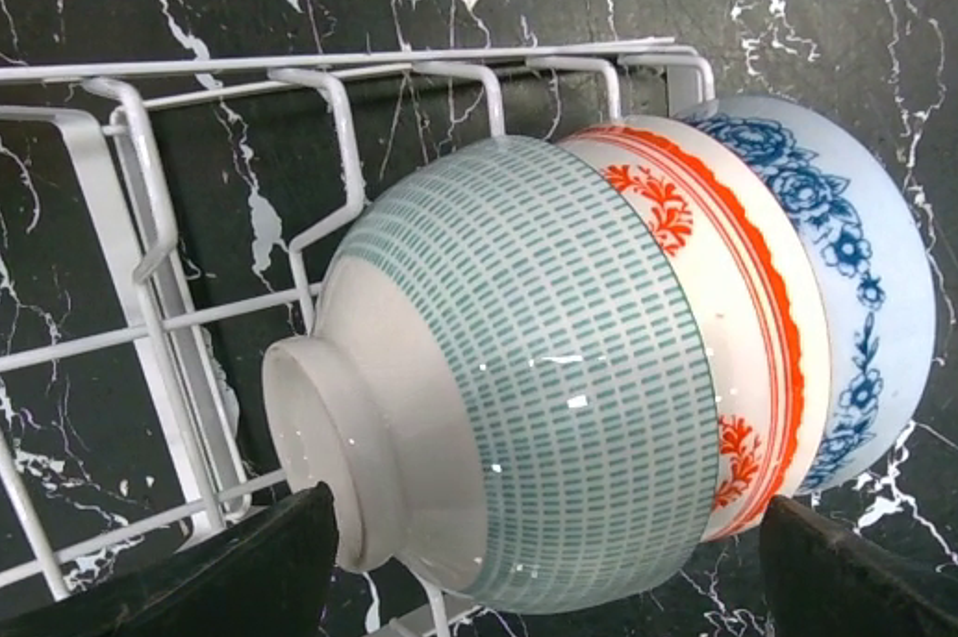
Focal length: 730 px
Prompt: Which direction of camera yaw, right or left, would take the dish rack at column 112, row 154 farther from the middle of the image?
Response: right

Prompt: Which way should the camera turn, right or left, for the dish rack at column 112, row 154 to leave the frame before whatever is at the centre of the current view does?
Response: right

